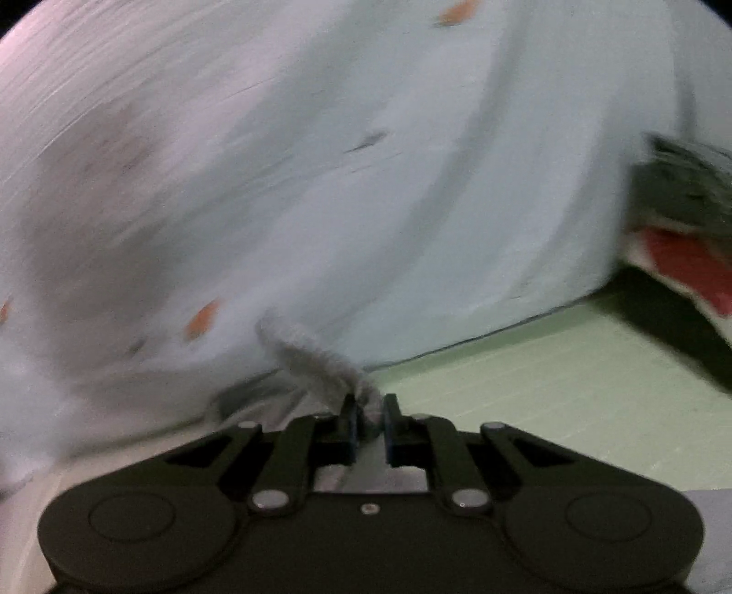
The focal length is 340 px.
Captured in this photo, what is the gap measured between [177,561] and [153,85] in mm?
437

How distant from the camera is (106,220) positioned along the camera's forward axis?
310 millimetres

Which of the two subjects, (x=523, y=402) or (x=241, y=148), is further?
(x=523, y=402)

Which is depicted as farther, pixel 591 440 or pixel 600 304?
pixel 600 304

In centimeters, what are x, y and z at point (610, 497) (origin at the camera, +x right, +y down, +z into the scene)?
(4.5, 3.4, 4.7)

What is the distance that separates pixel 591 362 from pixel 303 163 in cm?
43.3

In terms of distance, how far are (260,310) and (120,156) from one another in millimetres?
269

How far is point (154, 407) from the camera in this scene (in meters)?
0.44

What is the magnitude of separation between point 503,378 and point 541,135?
312 millimetres

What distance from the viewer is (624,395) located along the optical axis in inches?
12.57

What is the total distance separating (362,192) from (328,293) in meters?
0.12

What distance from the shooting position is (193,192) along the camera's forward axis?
31.7 centimetres

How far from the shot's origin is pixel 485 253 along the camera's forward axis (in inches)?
16.11

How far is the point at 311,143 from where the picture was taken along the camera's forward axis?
314 millimetres

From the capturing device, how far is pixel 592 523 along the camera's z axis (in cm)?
4.2

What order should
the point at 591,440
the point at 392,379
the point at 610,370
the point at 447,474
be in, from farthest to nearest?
1. the point at 392,379
2. the point at 610,370
3. the point at 591,440
4. the point at 447,474

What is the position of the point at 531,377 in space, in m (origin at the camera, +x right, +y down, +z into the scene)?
(0.203, 0.076, 0.405)

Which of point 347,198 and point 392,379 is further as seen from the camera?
point 392,379

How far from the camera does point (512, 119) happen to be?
0.32m

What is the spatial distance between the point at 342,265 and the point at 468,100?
238mm

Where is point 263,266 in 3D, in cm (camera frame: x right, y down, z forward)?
(-12.9, -6.0, 37.1)

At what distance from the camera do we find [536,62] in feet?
0.89

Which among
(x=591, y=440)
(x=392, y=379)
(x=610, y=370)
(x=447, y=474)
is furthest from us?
(x=392, y=379)
